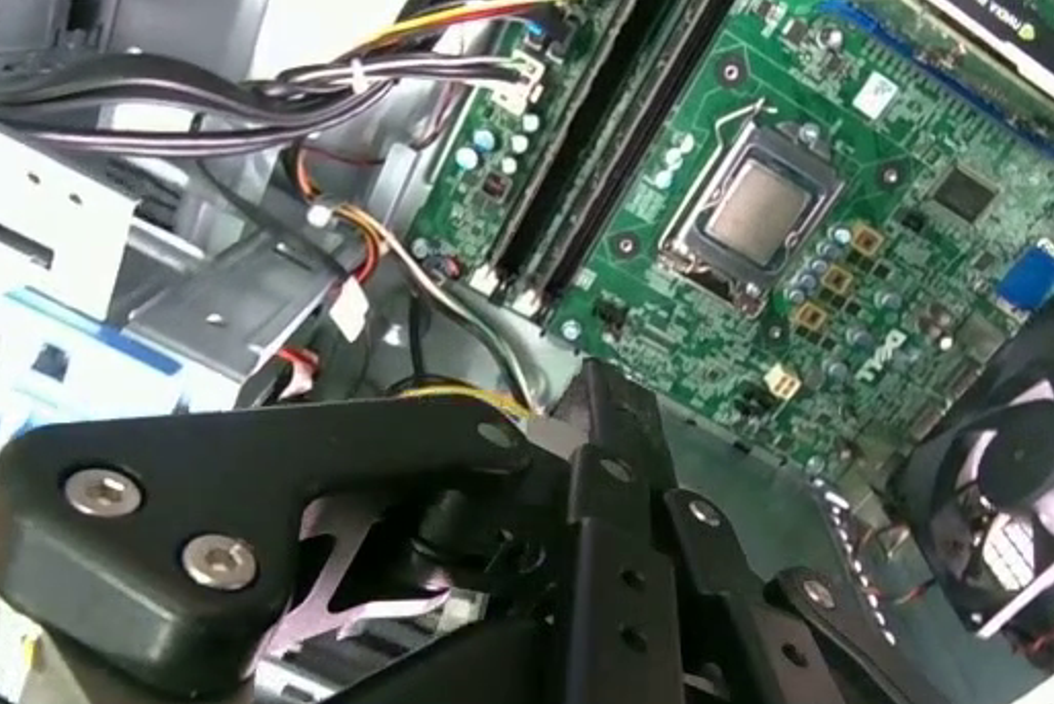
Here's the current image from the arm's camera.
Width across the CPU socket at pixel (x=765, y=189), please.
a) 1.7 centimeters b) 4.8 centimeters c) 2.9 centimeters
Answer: b)
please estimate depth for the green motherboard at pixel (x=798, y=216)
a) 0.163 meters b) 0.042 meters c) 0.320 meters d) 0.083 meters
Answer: c)
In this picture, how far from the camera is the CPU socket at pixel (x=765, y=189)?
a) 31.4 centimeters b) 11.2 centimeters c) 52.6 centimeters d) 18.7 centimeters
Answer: a)
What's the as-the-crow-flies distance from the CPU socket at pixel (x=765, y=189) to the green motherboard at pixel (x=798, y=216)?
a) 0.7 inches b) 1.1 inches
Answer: a)
